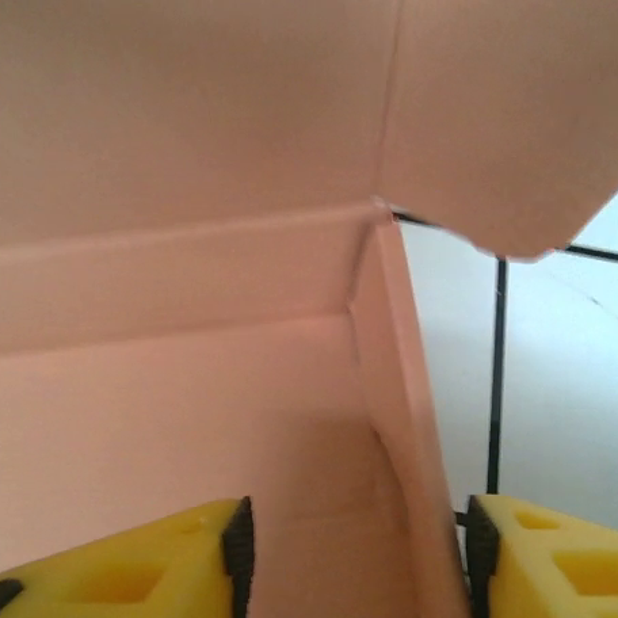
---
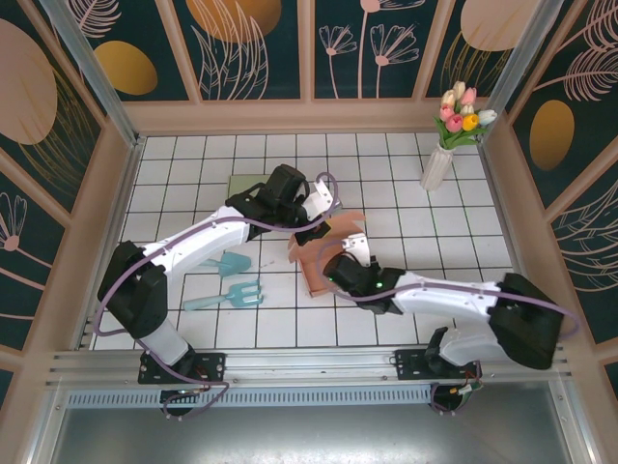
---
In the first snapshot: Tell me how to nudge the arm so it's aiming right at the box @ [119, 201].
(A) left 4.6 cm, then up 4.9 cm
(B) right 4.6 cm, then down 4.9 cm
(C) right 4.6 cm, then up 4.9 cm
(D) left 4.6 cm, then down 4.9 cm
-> A
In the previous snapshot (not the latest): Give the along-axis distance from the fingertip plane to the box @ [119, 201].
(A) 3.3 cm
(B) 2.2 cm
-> A
